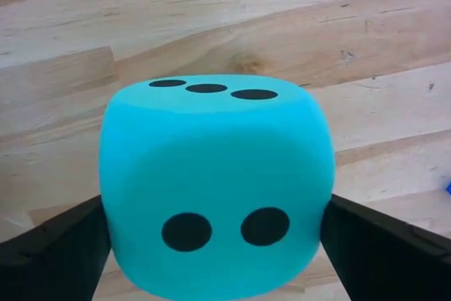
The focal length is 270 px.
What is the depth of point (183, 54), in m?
0.139
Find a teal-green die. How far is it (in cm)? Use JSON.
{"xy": [215, 179], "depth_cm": 8.0}
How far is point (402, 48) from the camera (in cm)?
14.4
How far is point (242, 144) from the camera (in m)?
0.077
